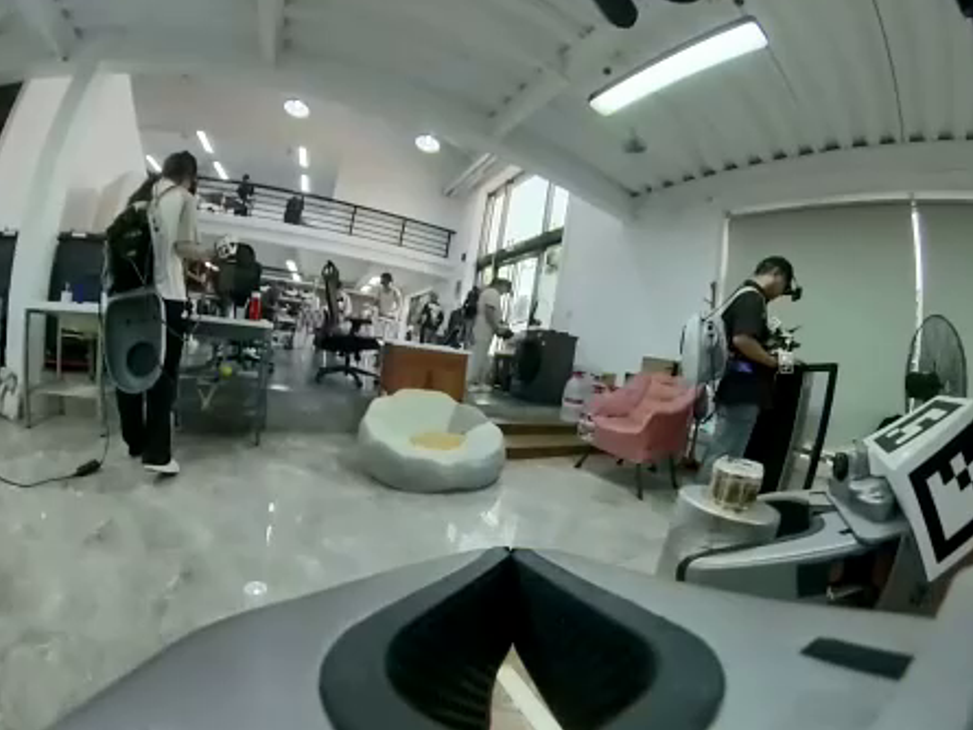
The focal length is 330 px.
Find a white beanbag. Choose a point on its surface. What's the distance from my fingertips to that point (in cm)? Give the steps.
Where the fingertips would meet: at (532, 541), depth ≈ 11.0 cm
White beanbag: at (420, 442), depth ≈ 193.0 cm
Ahead = object depth - fingertip depth = 193.0 - 11.0 = 182.0 cm
Right of the fingertips ≈ -54.2 cm
Down from the fingertips ≈ 26.7 cm
Distance = sqrt(ahead^2 + right^2 + down^2) = sqrt(182.0^2 + (-54.2)^2 + 26.7^2) = 191.8 cm
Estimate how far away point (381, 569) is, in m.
1.053
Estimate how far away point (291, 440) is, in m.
2.065
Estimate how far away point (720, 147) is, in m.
2.275
